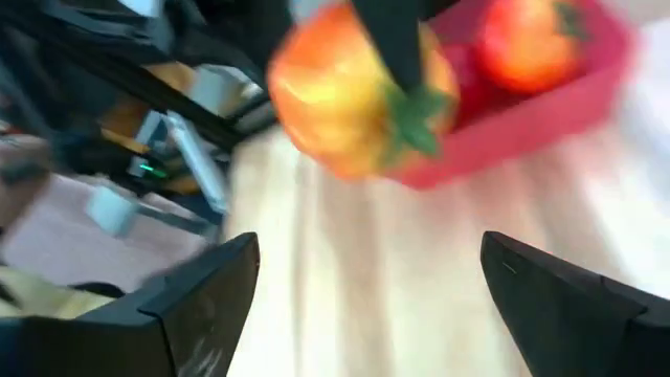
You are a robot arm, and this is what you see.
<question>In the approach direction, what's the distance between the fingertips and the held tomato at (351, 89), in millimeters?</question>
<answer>About 34 millimeters</answer>
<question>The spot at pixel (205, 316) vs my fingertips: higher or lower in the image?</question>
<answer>Lower</answer>
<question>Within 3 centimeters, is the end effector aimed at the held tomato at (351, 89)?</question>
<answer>No</answer>
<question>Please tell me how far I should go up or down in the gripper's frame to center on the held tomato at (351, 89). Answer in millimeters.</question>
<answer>47 millimeters up</answer>
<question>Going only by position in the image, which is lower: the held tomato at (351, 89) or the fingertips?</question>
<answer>The fingertips</answer>
